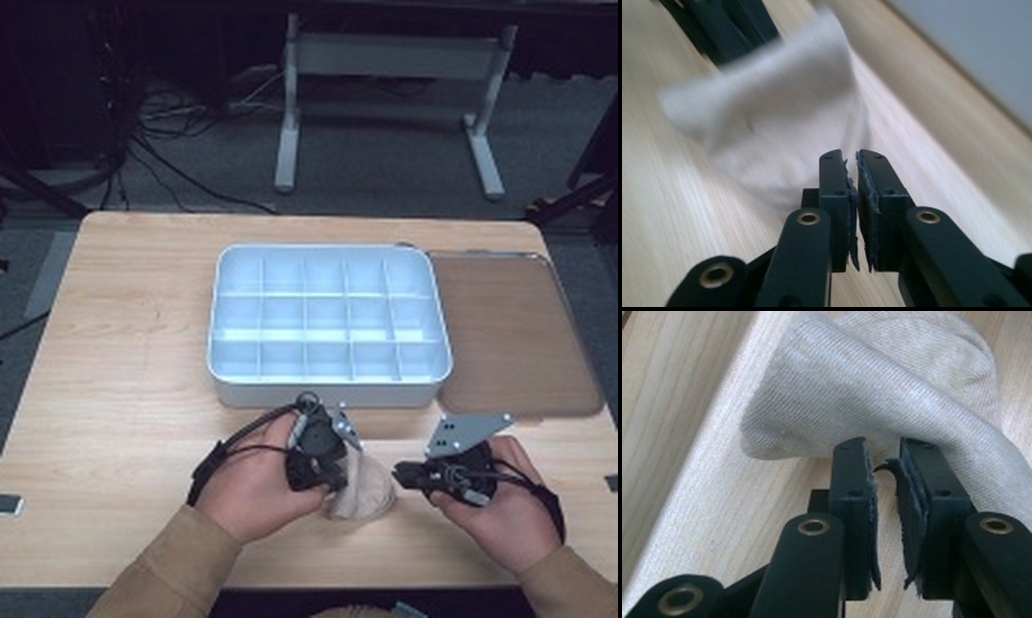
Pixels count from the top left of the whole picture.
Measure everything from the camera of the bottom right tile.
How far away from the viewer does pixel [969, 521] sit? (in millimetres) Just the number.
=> 69
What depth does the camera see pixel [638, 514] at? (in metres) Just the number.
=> 0.140
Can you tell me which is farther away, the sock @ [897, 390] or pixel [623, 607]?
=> pixel [623, 607]
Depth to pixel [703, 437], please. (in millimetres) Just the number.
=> 144
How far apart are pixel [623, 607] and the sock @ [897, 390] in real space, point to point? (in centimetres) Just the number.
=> 12.1
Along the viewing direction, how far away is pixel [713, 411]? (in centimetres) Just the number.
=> 14.6
